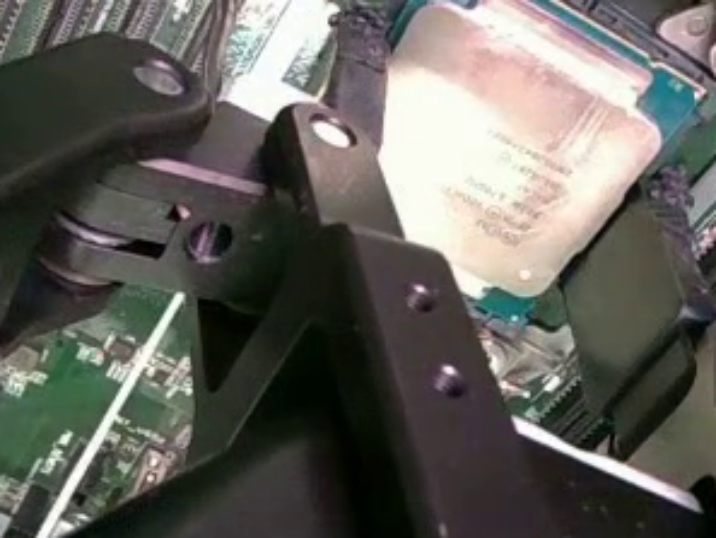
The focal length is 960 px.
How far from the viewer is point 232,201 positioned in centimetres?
10.3

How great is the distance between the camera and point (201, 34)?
0.490ft

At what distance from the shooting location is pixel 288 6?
14.5 cm

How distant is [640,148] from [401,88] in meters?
0.037

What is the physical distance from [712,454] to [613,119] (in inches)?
2.30

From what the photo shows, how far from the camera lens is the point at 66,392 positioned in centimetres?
20.2

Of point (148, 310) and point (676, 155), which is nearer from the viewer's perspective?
point (676, 155)

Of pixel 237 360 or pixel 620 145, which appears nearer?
pixel 237 360

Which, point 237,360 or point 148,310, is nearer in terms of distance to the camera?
point 237,360

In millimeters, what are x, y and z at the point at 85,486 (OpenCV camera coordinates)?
(-59, 47, 216)

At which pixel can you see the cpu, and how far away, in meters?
[502,112], 0.140 meters

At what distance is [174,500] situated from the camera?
2.65 inches

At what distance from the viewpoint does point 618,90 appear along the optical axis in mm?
139

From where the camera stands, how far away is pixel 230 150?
10.9cm

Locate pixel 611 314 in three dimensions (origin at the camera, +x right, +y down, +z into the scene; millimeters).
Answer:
(38, 7, 141)

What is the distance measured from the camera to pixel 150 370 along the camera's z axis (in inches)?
7.69

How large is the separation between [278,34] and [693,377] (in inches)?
3.13

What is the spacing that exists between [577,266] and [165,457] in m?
0.102
